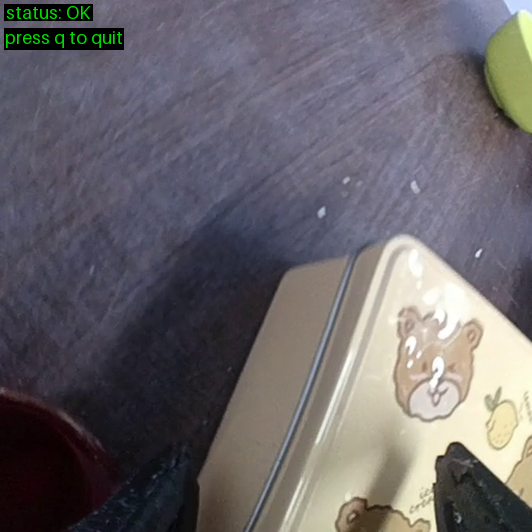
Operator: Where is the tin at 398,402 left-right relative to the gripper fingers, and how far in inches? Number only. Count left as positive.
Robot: -0.8
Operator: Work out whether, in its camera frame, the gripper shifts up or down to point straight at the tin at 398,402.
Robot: up
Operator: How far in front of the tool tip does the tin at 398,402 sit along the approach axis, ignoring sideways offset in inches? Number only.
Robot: 0.4
